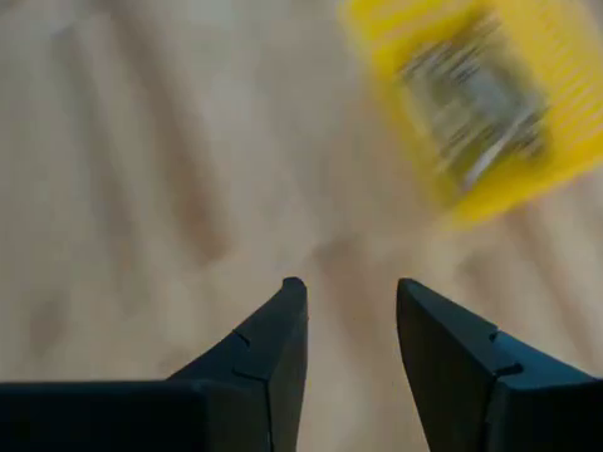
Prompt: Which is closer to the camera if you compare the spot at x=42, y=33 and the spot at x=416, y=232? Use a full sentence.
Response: Of the spot at x=416, y=232 and the spot at x=42, y=33, the one nearer the lens is the spot at x=416, y=232.

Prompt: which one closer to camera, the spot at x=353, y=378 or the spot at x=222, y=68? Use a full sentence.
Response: From the camera's viewpoint, the closer of the spot at x=353, y=378 and the spot at x=222, y=68 is the spot at x=353, y=378.

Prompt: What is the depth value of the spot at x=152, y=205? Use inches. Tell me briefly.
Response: The depth of the spot at x=152, y=205 is 11.8 inches.

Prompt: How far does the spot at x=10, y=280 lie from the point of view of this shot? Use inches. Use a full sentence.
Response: From the lens, the spot at x=10, y=280 is about 12.1 inches away.

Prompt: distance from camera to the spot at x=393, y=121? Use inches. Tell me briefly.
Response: The depth of the spot at x=393, y=121 is 11.1 inches.

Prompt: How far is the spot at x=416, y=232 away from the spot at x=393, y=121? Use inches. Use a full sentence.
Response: The actual distance between the spot at x=416, y=232 and the spot at x=393, y=121 is close to 3.2 inches.

